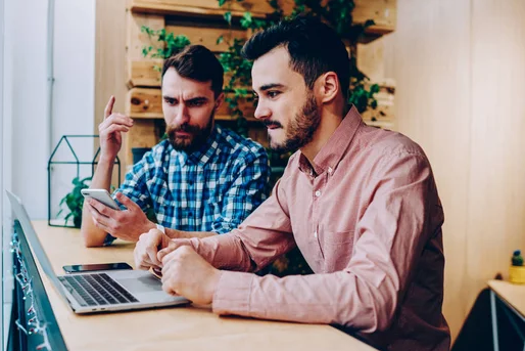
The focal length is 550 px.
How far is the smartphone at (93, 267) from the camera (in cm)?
157.4
